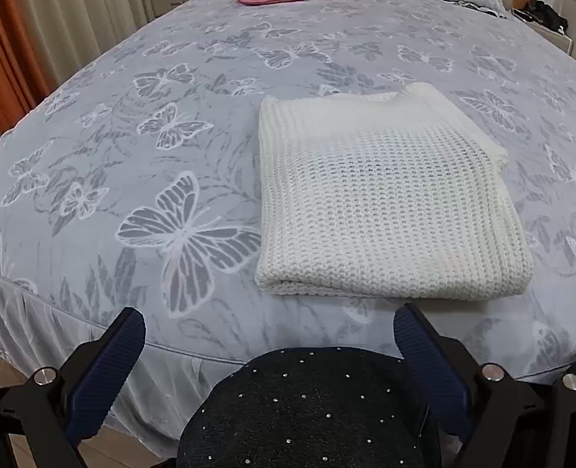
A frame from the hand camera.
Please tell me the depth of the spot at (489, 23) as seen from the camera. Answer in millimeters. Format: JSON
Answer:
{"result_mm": 926}
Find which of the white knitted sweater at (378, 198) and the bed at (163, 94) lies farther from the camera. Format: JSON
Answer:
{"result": "bed"}
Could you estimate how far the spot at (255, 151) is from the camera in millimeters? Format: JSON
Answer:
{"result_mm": 370}
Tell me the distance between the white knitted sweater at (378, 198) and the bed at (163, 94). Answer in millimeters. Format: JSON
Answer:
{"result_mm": 421}
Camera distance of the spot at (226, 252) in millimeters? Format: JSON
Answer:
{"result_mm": 283}
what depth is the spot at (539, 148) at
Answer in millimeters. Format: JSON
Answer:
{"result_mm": 379}
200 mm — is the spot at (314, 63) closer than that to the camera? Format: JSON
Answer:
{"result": false}
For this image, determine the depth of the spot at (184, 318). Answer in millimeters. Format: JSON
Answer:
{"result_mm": 246}
